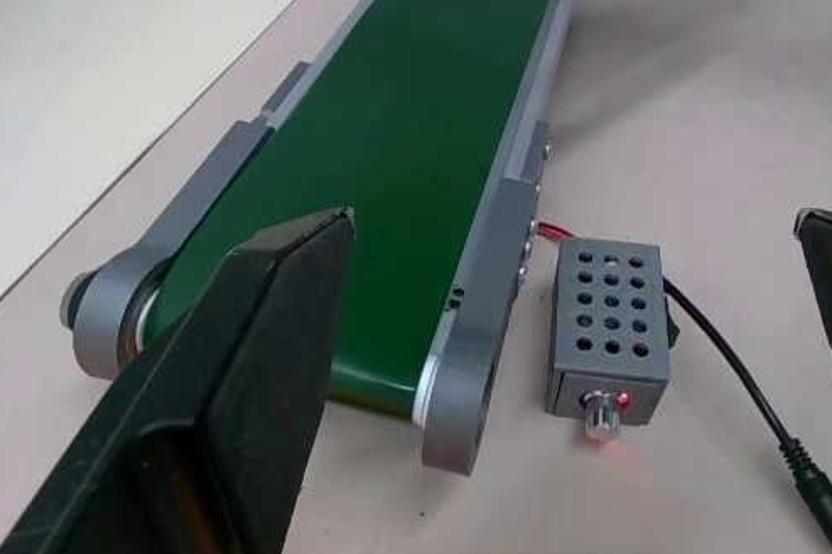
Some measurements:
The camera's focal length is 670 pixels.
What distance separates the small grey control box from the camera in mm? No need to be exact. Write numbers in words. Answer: Two hundred thirteen millimetres
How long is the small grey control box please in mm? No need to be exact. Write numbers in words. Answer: Sixty-five millimetres
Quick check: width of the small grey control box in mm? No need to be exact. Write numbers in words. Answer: Thirty-five millimetres
